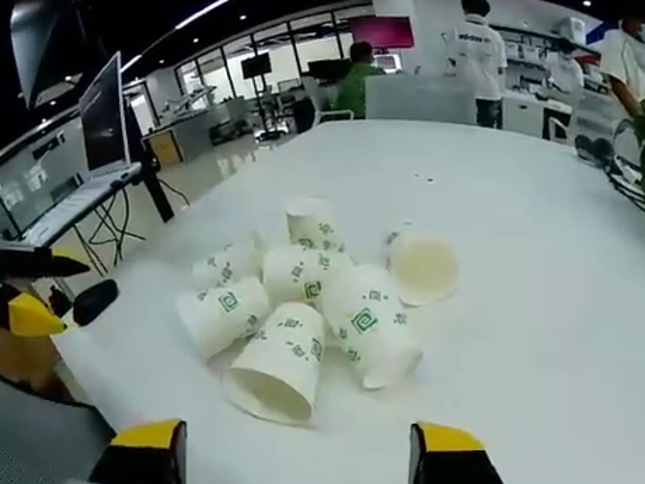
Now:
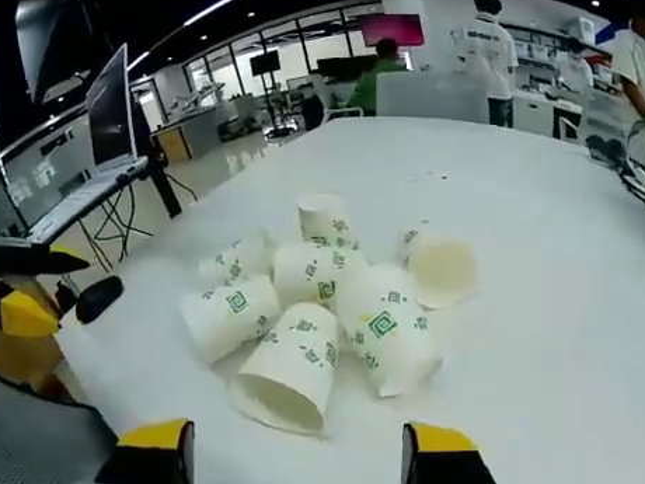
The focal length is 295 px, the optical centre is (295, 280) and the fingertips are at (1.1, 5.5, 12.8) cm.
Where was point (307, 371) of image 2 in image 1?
[295, 364]
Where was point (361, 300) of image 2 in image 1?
[345, 299]
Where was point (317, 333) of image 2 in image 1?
[303, 329]
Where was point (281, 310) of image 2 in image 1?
[271, 309]
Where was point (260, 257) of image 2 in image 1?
[250, 259]
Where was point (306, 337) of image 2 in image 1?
[293, 333]
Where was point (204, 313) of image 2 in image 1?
[198, 313]
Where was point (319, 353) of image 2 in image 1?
[305, 348]
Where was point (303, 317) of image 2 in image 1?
[290, 315]
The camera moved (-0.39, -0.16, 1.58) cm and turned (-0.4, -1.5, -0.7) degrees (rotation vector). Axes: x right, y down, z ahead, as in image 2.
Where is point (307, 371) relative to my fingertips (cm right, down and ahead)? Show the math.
Same point in image 1: (295, 364)
Lens distortion: small
Without the rotation = (295, 364) rotated by (0.4, 1.5, 0.7) degrees = (302, 362)
Shift in y = 362 − 371 = -9 px, too small to triangulate
Depth by eye ≈ 18.3 cm
Right of the camera ≈ 0.8 cm
Down from the camera ≈ 5.8 cm
From the fingertips = (right, down, depth) − fingertips = (0.8, 5.8, 18.3) − (1.1, 5.5, 12.8) = (-0.3, 0.3, 5.5) cm
Would the fingertips close on that exact spot? no
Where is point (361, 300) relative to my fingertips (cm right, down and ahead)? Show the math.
Same point in image 1: (345, 299)
Lens distortion: small
Without the rotation = (345, 299) rotated by (0.4, 1.5, 0.7) degrees = (353, 298)
Shift in x = 353 − 361 = -8 px, too small to triangulate
Depth by eye ≈ 21.5 cm
Right of the camera = (x − centre x) × depth ÷ focal length = (361 − 295) × 21.5 ÷ 295 = 4.8 cm
Down from the camera = (y − centre y) × depth ÷ focal length = (300 − 280) × 21.5 ÷ 295 = 1.5 cm
From the fingertips = (right, down, depth) − fingertips = (4.8, 1.5, 21.5) − (1.1, 5.5, 12.8) = (3.7, -4.0, 8.7) cm
Would the fingertips close on that exact spot? no
